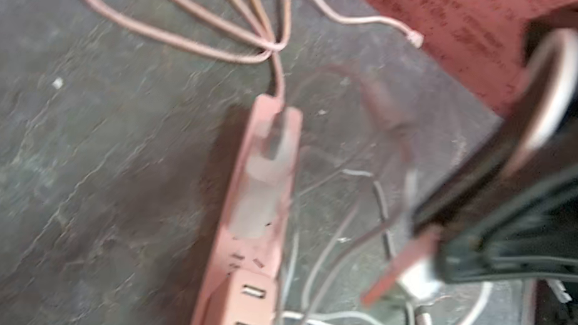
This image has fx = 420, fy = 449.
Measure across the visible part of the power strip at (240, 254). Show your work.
True size ≈ 4.5 cm
Edge pixels: (212, 248), (280, 263)
Apparent size = √((280 − 212)² + (263 − 248)²) = 70 px
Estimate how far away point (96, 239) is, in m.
0.263
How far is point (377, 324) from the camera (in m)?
0.324
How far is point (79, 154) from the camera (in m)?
0.289
